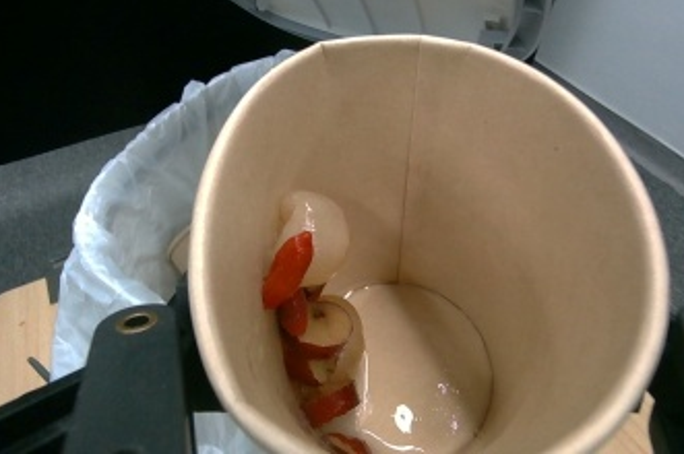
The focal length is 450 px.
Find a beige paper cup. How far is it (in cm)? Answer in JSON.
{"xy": [478, 176], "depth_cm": 13.0}
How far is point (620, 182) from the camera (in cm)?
8.0
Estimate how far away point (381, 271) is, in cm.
18.1
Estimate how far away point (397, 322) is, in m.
0.172
